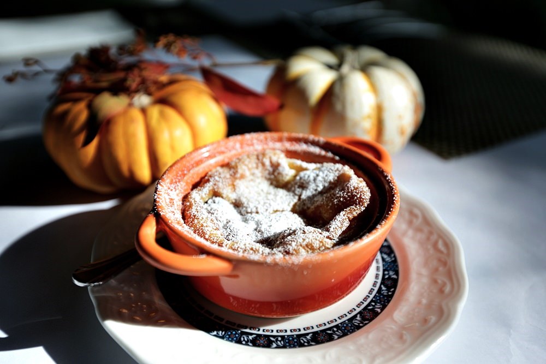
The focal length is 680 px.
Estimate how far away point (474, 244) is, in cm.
35.0
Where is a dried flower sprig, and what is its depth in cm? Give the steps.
Pixel: (148, 71)
Opposite edges: (6, 76), (279, 102)
Span in the image = √((279 - 6)² + (102 - 76)²) = 274 px
Actual span ≈ 16.1 cm
Depth = focal length × actual span / span in the image = 680 × 16.1 / 274 = 40.0 cm
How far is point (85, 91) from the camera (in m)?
0.39
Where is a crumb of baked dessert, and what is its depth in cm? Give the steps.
Pixel: (276, 204)
Opposite edges: (182, 209), (369, 199)
Span in the image = √((369 - 182)² + (209 - 199)²) = 187 px
Actual span ≈ 8.5 cm
Depth = focal length × actual span / span in the image = 680 × 8.5 / 187 = 30.9 cm
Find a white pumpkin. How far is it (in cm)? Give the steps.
Pixel: (347, 95)
Opposite edges: (267, 86), (423, 103)
Span in the image = √((423 - 267)² + (103 - 86)²) = 157 px
Actual span ≈ 9.3 cm
Depth = focal length × actual span / span in the image = 680 × 9.3 / 157 = 40.3 cm
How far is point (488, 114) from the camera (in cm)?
47.7
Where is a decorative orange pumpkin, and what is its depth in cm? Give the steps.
Pixel: (130, 131)
Opposite edges: (48, 151), (223, 110)
Span in the image = √((223 - 48)² + (151 - 110)²) = 180 px
Actual span ≈ 9.9 cm
Depth = focal length × actual span / span in the image = 680 × 9.9 / 180 = 37.4 cm
